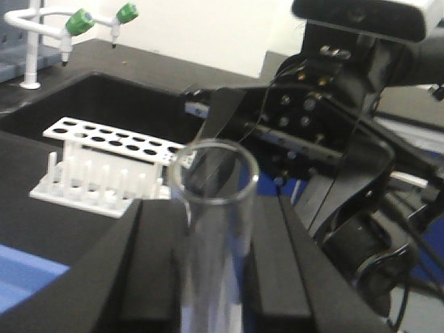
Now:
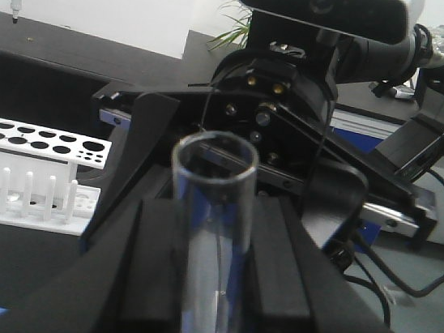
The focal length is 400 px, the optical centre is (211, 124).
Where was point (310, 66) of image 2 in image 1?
[354, 65]
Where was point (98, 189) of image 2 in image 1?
hidden
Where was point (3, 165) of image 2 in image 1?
[103, 164]
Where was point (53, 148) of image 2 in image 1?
[144, 151]
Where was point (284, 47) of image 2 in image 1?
[335, 52]
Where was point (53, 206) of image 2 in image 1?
hidden
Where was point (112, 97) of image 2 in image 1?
[194, 93]
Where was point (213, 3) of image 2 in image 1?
[292, 25]
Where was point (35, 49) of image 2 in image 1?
[128, 71]
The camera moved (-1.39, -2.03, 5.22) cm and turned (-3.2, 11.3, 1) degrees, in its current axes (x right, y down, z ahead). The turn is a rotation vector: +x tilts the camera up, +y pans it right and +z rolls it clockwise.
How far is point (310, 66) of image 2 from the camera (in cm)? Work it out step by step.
Same point in image 1: (354, 65)
Lens distortion: small
Corrected for the turn = (354, 65) rotated by (3.2, -11.3, -1) degrees = (270, 44)
Disparity in x = 270 - 310 = -40 px
Pixels from centre = 270 - 211 = 59 px
Depth = (focal length * move right - pixels from centre * move ahead) / disparity = (400 * (-1.39) - 59 * 5.22) / (-40) = (-556 - 307.98) / (-40) = -863.98 / (-40) = 21.6 cm
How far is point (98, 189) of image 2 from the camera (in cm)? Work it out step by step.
Same point in image 1: hidden, so can't triangulate
Depth by eye ~ 62.4 cm
